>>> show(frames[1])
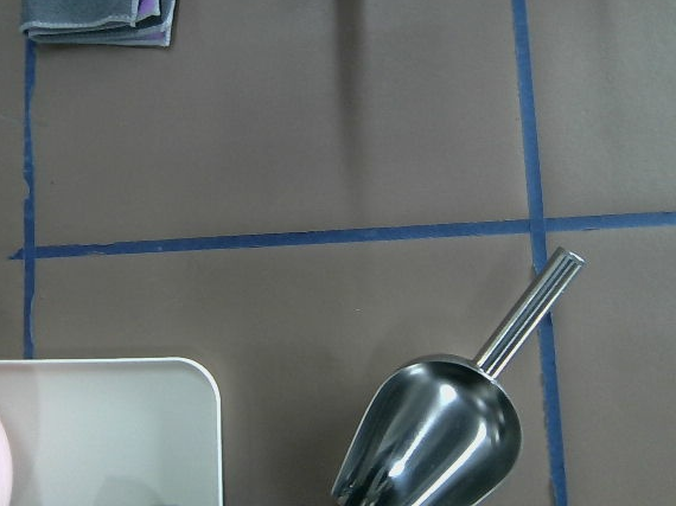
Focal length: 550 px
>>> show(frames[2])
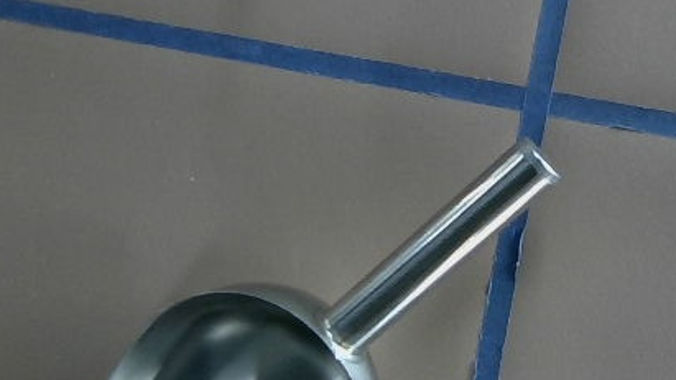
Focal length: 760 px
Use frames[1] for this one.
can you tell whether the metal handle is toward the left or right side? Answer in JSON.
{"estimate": "right"}
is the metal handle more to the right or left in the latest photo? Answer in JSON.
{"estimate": "right"}
